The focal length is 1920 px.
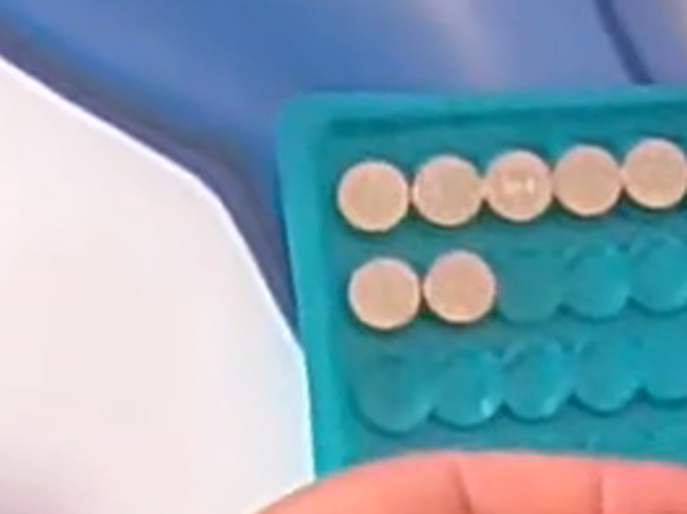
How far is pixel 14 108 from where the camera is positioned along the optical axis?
315 mm

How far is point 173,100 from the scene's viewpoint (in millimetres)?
318

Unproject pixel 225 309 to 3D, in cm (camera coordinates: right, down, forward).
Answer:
(-1.8, 0.8, 30.7)

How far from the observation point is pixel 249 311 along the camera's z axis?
30.7cm

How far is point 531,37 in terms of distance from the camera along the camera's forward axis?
0.32 metres

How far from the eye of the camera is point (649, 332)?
310mm

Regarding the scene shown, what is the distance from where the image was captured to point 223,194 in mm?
313

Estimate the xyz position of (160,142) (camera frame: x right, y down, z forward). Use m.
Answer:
(-0.029, -0.019, 0.316)

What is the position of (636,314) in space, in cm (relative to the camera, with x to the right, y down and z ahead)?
(4.8, 0.9, 31.0)

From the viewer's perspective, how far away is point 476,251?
1.011ft

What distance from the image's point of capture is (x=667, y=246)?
31.2 cm

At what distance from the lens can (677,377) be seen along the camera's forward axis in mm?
309
